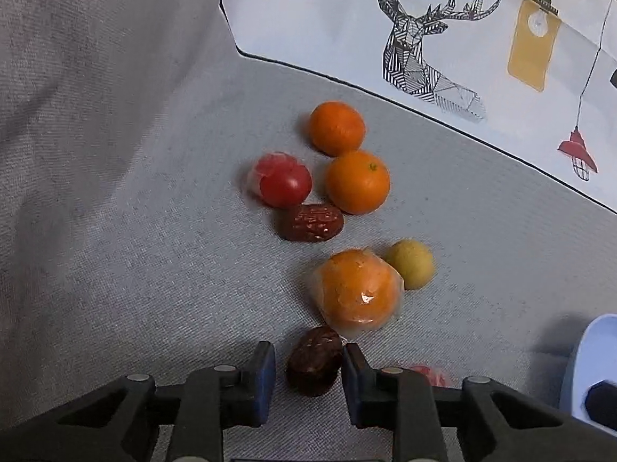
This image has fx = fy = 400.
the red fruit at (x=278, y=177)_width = 3cm
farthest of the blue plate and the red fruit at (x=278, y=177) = The blue plate
